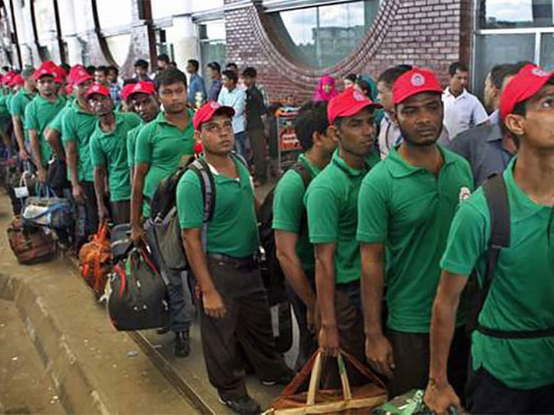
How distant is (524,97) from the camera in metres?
1.98

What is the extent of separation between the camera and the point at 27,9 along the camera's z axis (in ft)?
81.7

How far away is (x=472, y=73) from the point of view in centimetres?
708

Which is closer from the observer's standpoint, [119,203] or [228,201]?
[228,201]

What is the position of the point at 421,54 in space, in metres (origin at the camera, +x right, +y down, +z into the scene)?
(1.71, -1.82, 7.33)

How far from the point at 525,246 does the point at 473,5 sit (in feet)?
18.4

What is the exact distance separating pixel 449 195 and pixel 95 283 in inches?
146

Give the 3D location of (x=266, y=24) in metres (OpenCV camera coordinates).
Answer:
(-0.17, -3.07, 10.39)

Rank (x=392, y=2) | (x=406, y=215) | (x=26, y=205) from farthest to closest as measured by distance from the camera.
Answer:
1. (x=392, y=2)
2. (x=26, y=205)
3. (x=406, y=215)

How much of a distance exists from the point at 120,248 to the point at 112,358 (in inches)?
32.9

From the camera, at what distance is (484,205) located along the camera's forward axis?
6.45 feet

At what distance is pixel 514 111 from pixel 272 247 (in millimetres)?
1820

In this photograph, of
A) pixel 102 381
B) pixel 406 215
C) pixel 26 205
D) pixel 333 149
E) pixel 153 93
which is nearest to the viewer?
pixel 406 215

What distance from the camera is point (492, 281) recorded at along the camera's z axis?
205 cm

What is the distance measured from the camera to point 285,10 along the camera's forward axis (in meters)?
10.2

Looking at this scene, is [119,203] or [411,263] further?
[119,203]

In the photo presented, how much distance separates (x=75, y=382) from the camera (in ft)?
14.5

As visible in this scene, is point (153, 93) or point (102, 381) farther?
point (153, 93)

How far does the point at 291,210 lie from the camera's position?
2.90 m

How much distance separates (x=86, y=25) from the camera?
62.4ft

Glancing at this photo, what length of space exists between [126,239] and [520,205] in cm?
307

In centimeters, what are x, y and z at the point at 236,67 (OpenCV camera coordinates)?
(-69, -240, 1060)

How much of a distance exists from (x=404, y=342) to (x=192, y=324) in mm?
2623
